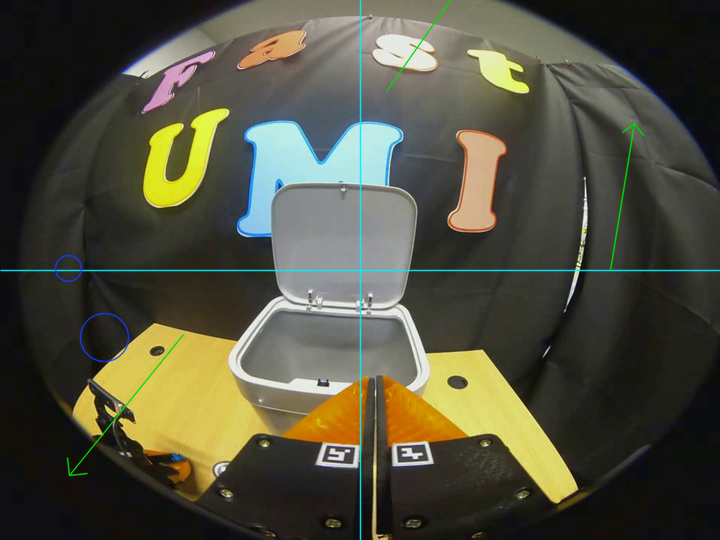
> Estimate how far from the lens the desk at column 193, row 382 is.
Along the camera's viewing axis, the desk at column 193, row 382 is 40.0 cm out.
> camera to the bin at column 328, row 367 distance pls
The bin at column 328, row 367 has a depth from the camera of 40.2 cm.
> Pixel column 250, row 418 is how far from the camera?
Pixel column 250, row 418 sits 35.1 cm from the camera.
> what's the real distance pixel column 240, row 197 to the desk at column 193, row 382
The distance of pixel column 240, row 197 from the desk at column 193, row 382 is about 49.4 cm.
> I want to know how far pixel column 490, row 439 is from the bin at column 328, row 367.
Pixel column 490, row 439 and the bin at column 328, row 367 are 38.6 cm apart.
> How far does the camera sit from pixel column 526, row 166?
The z-distance from the camera to pixel column 526, row 166 is 45.6 cm.
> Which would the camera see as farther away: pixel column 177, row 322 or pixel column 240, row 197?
Measured from the camera, the farther of pixel column 177, row 322 and pixel column 240, row 197 is pixel column 177, row 322.
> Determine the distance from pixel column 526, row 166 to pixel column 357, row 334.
Pixel column 526, row 166 and pixel column 357, row 334 sit about 61.4 cm from each other.
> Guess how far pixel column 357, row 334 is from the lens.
From the viewpoint of this photo, pixel column 357, row 334 is 36.4 cm away.
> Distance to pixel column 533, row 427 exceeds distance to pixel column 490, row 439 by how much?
The range offset of pixel column 533, row 427 beyond pixel column 490, row 439 is 23.1 cm.
